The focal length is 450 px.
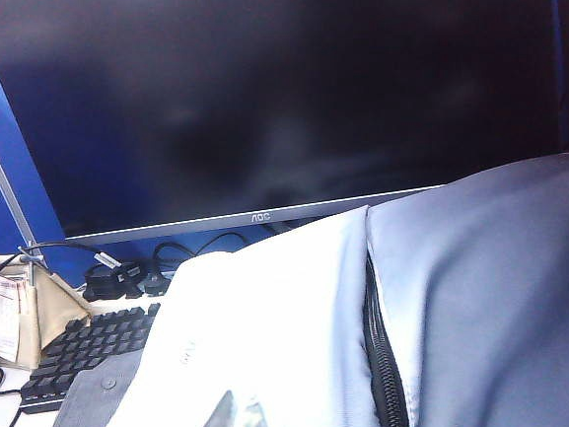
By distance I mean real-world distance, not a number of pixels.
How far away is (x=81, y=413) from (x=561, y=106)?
50.9 centimetres

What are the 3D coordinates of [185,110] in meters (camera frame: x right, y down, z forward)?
(-0.114, -0.119, 0.521)

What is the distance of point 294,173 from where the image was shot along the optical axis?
20.39 inches

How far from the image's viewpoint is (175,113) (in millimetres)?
526

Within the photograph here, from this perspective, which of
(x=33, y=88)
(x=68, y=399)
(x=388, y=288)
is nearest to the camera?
(x=388, y=288)

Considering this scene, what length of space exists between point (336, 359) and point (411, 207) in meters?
0.139

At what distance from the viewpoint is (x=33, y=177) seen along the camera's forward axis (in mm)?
753

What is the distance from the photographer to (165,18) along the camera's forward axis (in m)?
0.483

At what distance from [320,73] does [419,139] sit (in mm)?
124

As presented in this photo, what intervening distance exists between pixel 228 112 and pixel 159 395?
309 millimetres

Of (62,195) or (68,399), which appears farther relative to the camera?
(62,195)

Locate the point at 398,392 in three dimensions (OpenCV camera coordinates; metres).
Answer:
(0.054, 0.085, 0.214)

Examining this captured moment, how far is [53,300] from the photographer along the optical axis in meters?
0.624

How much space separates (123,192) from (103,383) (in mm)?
265

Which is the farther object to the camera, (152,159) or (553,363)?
(152,159)

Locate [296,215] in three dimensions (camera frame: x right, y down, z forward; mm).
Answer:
(14, 2, 534)

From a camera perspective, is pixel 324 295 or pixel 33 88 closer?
pixel 324 295

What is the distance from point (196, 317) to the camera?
1.181 ft

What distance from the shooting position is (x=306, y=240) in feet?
1.199

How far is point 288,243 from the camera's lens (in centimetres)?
37.5

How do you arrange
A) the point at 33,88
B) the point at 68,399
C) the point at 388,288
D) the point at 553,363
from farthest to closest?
1. the point at 33,88
2. the point at 68,399
3. the point at 388,288
4. the point at 553,363

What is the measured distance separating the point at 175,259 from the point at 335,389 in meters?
0.513

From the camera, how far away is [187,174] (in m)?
0.555
